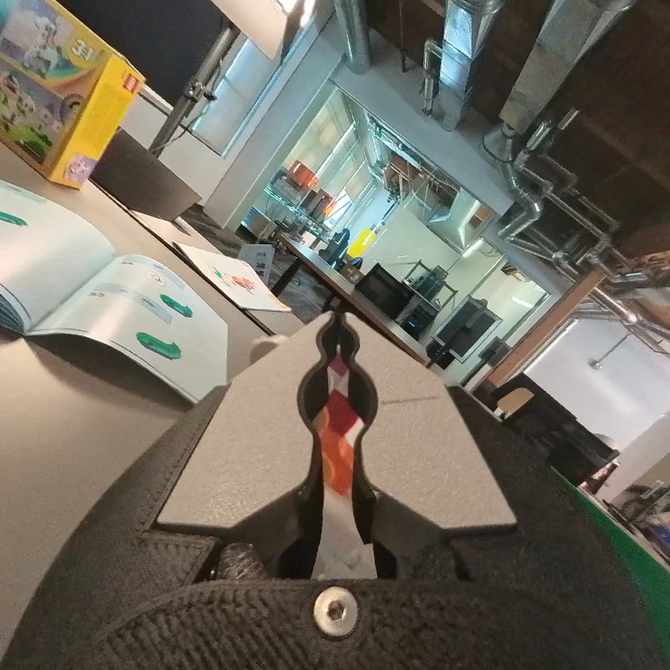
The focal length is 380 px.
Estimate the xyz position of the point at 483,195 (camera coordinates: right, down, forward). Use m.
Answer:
(1.843, -1.704, 4.732)

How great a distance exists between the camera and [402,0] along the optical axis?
3.825 metres

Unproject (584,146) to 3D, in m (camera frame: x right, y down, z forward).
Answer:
(2.539, -1.896, 3.881)

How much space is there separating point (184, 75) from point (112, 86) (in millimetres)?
2040

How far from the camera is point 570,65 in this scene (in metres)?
2.681

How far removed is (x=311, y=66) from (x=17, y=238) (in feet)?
18.964

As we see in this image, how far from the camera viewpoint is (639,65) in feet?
9.793

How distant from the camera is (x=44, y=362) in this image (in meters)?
0.196

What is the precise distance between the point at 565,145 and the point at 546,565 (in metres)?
5.045

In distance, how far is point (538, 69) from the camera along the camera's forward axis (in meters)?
2.936

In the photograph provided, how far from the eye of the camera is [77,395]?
19.3 centimetres

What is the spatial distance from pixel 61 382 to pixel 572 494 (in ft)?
0.724

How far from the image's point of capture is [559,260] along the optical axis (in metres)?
4.858

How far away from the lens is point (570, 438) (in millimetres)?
1731

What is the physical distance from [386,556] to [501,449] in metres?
0.173

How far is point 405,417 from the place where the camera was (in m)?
0.086

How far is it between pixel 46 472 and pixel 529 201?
5.176 meters

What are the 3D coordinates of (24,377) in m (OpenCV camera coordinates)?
(-0.146, 0.021, 0.180)
